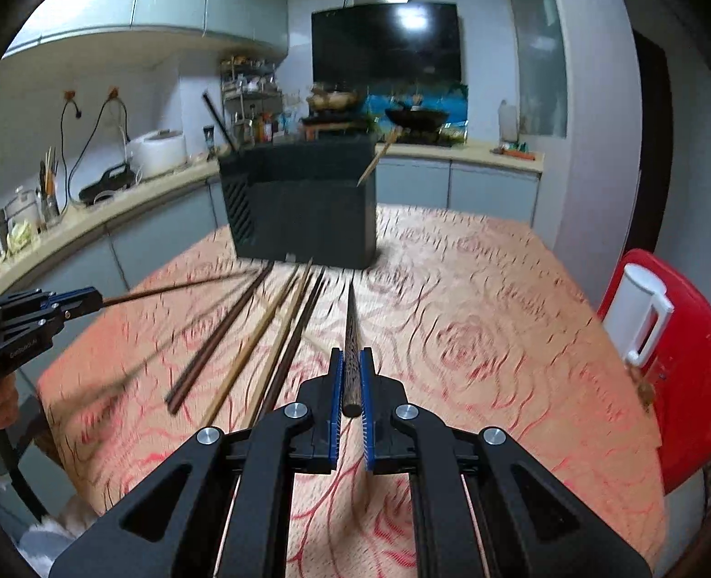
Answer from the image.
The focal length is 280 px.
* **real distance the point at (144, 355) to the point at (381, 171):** 43.0 in.
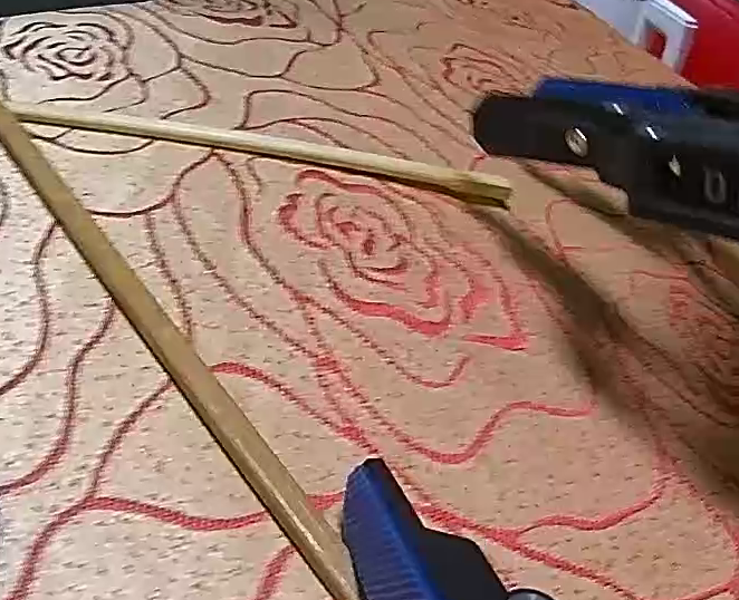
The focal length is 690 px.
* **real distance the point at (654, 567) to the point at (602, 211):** 5.4 in.
